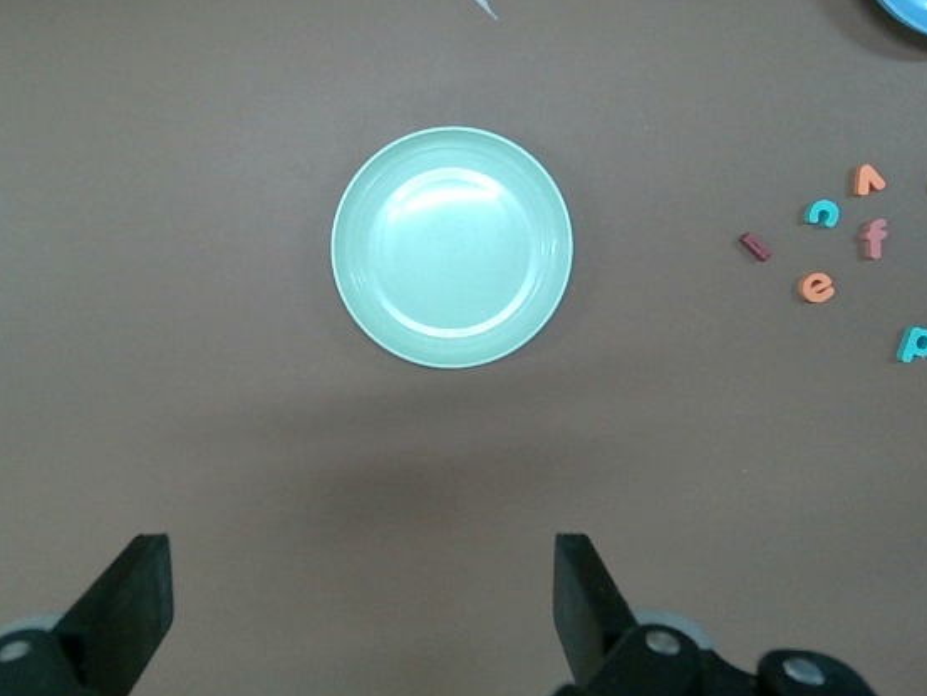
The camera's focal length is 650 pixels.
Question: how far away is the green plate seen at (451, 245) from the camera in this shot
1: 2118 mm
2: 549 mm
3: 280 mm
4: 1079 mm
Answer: 2

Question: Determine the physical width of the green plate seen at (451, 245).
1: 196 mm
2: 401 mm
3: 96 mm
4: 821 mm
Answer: 1

